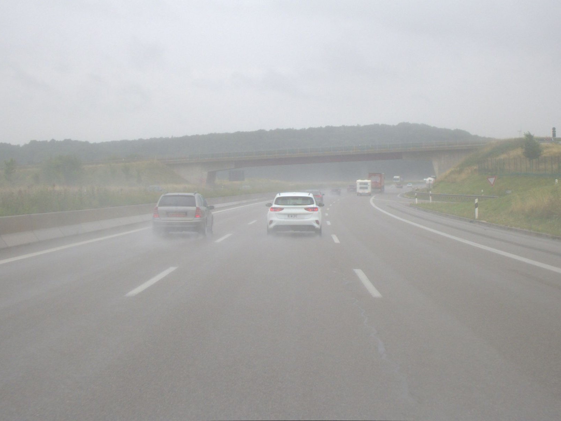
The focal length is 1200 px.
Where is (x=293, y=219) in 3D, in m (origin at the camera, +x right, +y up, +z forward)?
(0.42, -0.26, 37.42)

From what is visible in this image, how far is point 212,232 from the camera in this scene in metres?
36.1

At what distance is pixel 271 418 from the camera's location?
8.01 metres

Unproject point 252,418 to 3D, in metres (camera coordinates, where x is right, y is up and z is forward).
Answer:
(-0.19, -1.38, 8.01)

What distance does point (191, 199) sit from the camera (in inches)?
1415

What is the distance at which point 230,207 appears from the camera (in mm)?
35973

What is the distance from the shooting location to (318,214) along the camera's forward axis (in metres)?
37.4

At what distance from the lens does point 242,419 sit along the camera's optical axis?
799 cm

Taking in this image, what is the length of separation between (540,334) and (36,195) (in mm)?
25195

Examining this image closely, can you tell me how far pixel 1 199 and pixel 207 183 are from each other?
647 centimetres

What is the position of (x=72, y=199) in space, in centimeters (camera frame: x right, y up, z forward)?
(-697, 36, 4030)

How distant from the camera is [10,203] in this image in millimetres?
34269

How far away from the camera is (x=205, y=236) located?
36.0 meters

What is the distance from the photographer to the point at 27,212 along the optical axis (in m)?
33.9
